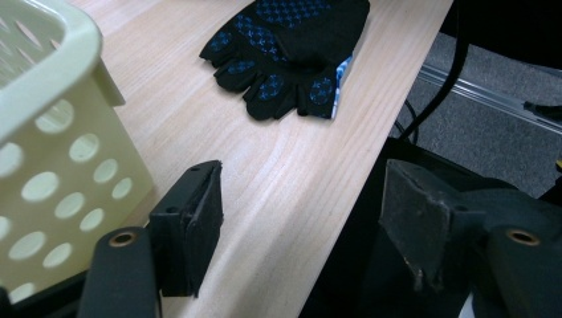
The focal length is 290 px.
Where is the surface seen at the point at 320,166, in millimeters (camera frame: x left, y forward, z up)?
(-21, 149, -4)

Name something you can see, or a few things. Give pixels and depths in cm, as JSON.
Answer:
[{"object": "black glove", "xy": [285, 49], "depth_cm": 17.0}, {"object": "table", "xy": [292, 174], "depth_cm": 14.6}]

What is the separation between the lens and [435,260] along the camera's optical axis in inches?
2.71

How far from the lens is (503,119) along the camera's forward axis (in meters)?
0.99

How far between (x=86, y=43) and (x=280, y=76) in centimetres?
11.4

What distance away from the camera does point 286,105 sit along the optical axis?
0.16m

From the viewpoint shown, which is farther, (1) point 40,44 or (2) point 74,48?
(1) point 40,44

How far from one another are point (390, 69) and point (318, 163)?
93 millimetres

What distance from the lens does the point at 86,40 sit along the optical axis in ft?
0.22

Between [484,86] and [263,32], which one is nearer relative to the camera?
[263,32]

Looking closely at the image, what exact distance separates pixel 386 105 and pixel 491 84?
3.918ft

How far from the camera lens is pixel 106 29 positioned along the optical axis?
0.636 feet

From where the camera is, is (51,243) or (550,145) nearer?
(51,243)

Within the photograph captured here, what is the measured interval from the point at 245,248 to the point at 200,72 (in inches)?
4.45

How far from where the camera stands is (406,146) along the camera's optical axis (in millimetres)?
392

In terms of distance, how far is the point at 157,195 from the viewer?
134 mm

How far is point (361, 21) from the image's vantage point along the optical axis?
19.3cm

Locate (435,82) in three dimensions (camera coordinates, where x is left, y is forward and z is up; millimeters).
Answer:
(-582, 1066, 282)
